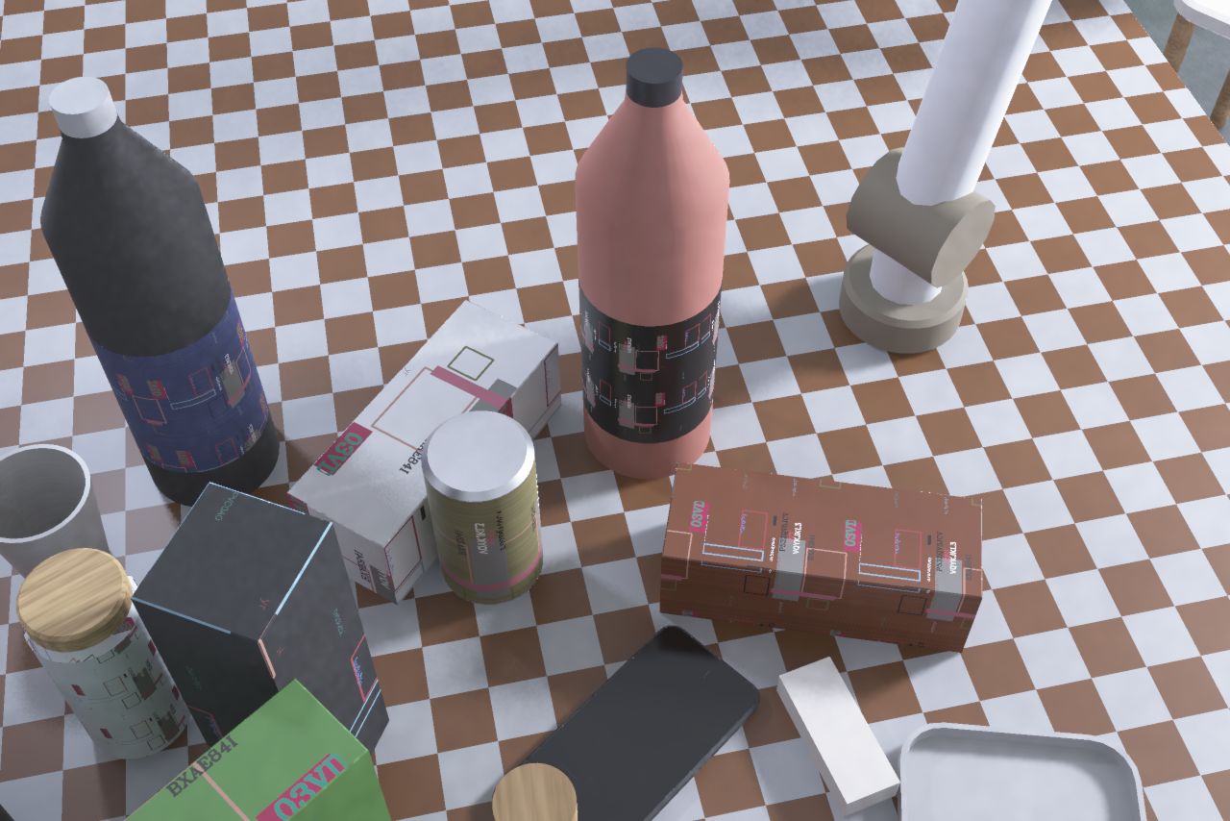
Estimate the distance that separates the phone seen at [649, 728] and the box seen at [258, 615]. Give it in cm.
Approx. 27.8 centimetres.
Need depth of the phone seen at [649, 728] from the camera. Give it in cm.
Approx. 84.1 centimetres.
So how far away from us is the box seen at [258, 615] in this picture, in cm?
Approx. 65.4 centimetres.
